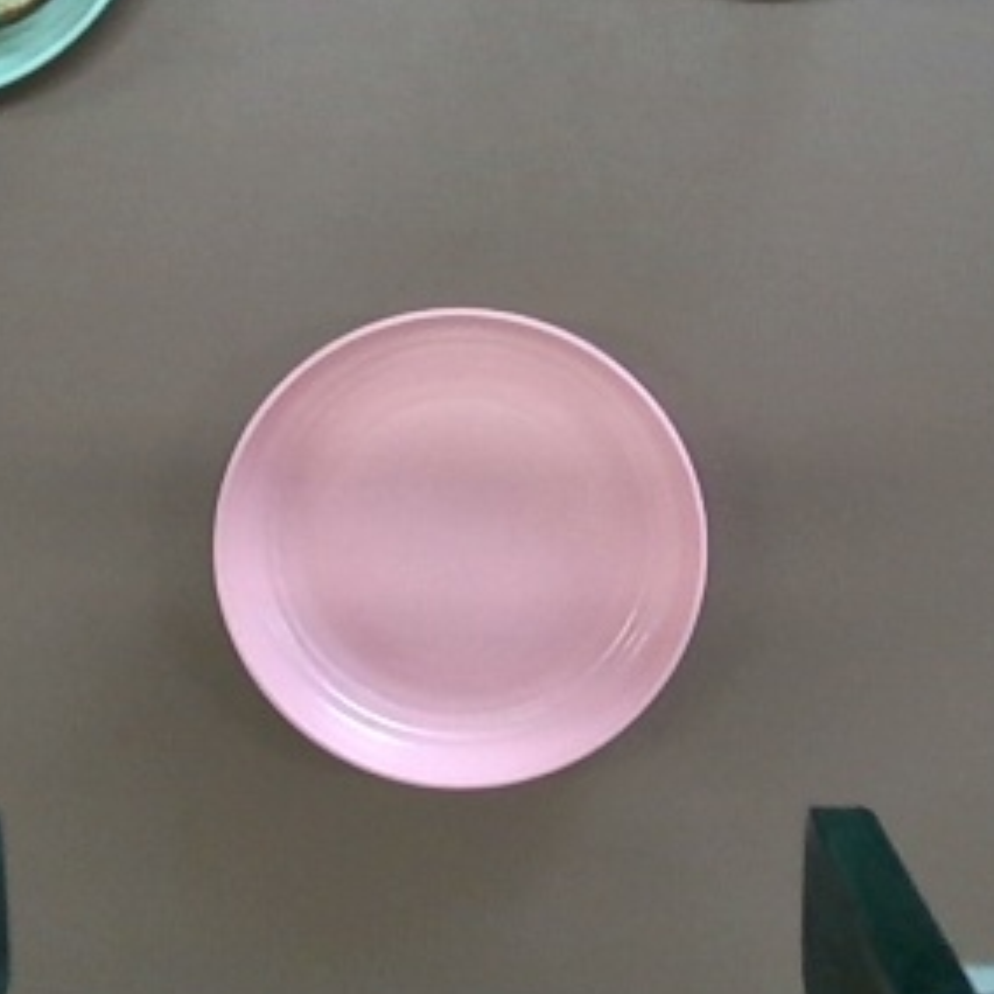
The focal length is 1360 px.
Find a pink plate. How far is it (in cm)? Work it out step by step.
Pixel: (463, 530)
Endpoints: (215, 547), (705, 547)
Size in pixels = 705 - 215 = 490 px
Physical size ≈ 19.7 cm
Distance = focal length * physical size / size in pixels = 1360 * 19.7 / 490 = 54.7 cm
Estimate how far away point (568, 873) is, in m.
0.582
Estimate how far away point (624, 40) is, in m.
0.542
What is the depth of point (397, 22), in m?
0.541
